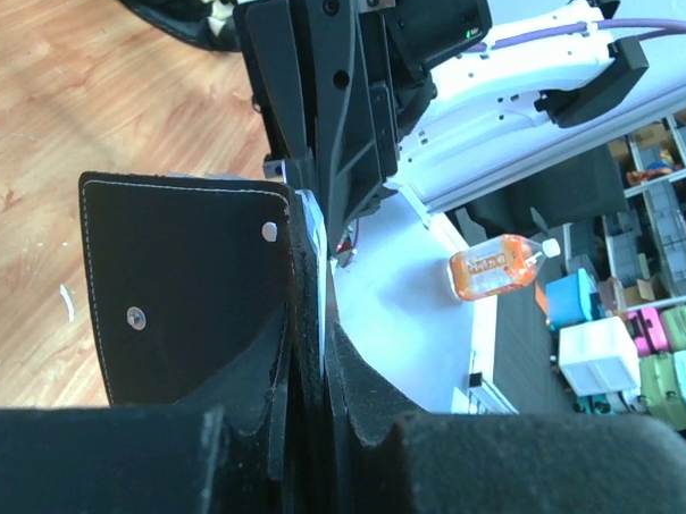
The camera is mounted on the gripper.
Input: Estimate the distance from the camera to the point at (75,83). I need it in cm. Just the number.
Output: 49.2
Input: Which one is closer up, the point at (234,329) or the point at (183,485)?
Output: point at (183,485)
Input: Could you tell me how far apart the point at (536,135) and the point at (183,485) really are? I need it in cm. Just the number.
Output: 93.4
